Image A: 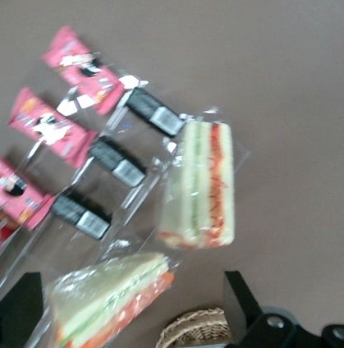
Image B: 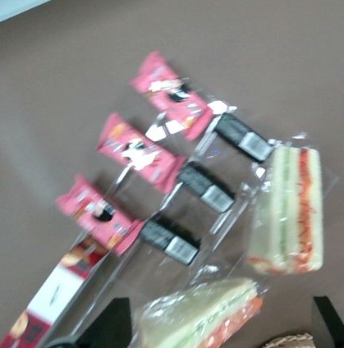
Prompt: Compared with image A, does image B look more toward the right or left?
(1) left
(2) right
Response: (1)

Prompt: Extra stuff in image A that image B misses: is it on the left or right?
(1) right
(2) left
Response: (1)

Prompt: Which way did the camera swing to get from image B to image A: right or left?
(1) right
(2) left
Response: (1)

